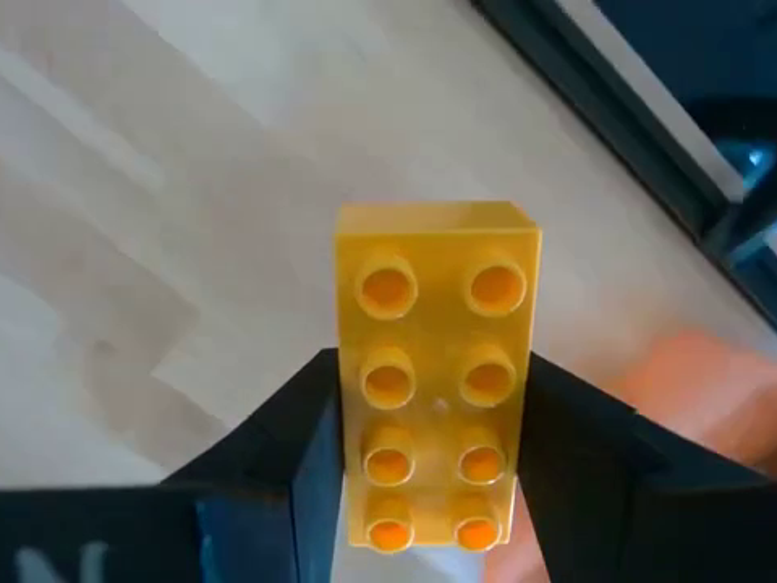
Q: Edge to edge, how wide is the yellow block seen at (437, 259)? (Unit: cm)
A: 3.1 cm
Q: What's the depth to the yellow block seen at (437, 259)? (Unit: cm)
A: 8.0 cm
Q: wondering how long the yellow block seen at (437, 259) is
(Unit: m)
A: 0.064 m
